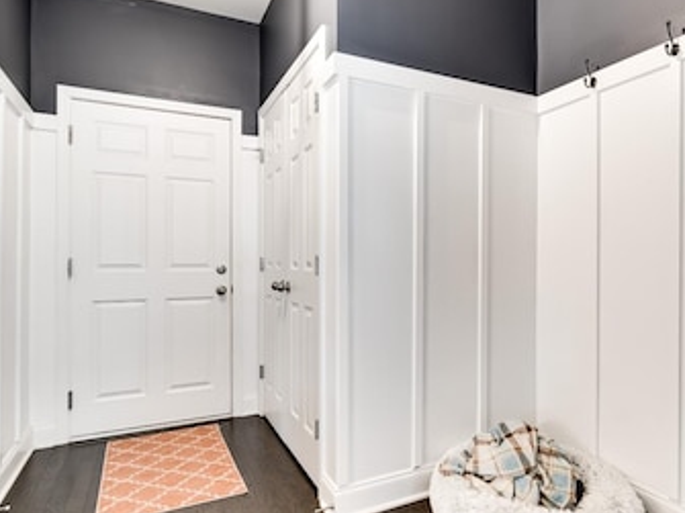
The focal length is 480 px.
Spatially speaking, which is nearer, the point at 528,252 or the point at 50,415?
the point at 528,252

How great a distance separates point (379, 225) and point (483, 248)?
0.53 m

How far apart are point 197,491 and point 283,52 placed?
2.30 metres

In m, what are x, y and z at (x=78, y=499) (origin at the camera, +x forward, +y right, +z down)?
(2.21, -1.12, 1.06)

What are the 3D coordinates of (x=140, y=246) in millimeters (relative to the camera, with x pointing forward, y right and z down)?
(3056, -1195, -59)

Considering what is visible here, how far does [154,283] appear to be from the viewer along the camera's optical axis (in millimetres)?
3077

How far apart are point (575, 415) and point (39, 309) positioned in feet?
9.43

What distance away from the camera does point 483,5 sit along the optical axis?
7.37ft

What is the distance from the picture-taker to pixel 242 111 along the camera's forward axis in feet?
10.8

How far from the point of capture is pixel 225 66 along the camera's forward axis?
3278 millimetres

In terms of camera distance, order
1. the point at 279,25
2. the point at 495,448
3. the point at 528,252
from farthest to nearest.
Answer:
the point at 279,25 → the point at 528,252 → the point at 495,448

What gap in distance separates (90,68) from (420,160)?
2155 millimetres

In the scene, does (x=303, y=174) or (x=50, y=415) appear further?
(x=50, y=415)

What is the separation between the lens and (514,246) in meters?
2.23

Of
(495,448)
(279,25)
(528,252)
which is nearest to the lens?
(495,448)

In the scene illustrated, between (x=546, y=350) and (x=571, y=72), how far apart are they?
4.33 ft

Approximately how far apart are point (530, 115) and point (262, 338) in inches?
83.5

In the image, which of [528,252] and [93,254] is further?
[93,254]

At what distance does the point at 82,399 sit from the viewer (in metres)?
2.92

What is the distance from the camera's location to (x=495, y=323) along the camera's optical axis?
2196mm

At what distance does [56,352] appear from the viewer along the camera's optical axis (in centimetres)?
289

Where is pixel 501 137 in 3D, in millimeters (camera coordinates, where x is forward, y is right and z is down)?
(2218, 774, -563)

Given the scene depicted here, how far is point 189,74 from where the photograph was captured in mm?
3193
